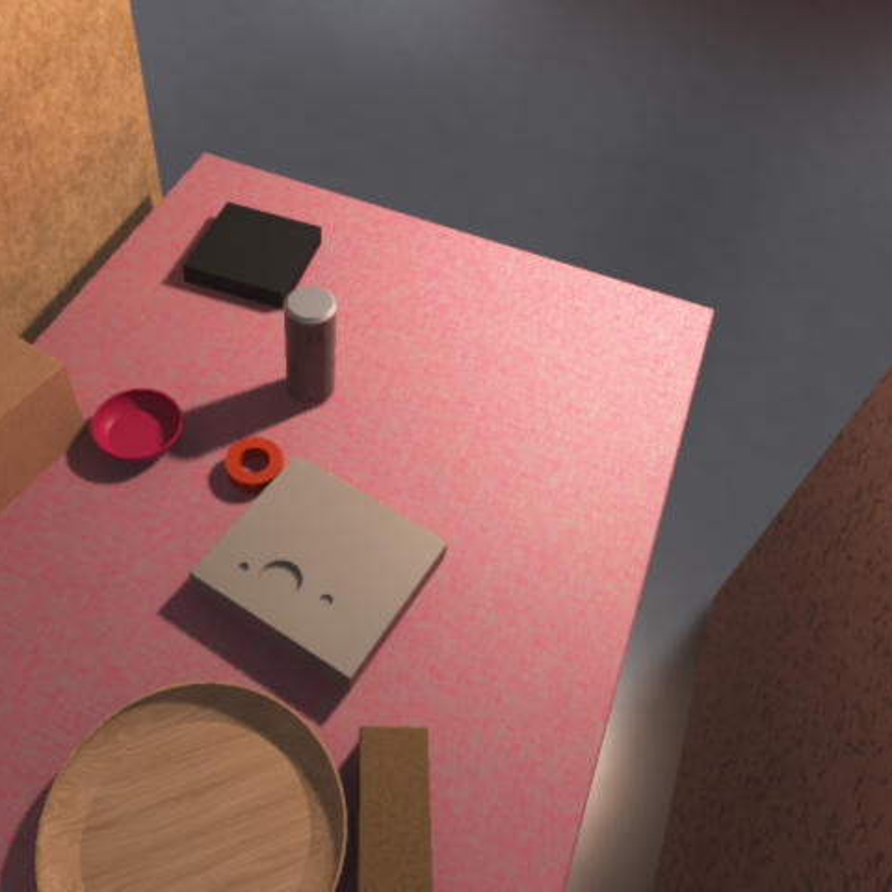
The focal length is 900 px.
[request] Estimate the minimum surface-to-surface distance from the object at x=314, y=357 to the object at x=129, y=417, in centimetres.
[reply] Around 11.8 cm.
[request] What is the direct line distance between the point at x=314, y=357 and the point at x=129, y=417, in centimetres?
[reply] Around 21.2 cm.
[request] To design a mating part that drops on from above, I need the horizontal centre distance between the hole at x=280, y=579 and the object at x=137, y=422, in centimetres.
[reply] Around 24.2 cm.
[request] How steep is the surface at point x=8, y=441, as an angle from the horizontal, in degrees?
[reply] Around 90°.
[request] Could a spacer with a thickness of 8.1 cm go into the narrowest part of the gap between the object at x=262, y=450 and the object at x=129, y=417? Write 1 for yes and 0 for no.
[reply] 0
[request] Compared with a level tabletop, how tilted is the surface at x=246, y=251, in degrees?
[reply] Around 0°.
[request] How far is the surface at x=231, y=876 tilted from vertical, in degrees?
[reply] Around 90°.
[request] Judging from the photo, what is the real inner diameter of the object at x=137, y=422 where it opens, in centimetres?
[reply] Around 8.7 cm.
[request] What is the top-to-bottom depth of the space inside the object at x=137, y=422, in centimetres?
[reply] Around 1.9 cm.
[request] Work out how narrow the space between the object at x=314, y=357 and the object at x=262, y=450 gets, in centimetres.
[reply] Around 6.9 cm.
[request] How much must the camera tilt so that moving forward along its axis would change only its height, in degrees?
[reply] Around 37°.
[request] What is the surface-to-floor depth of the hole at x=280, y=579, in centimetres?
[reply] Around 0.6 cm.
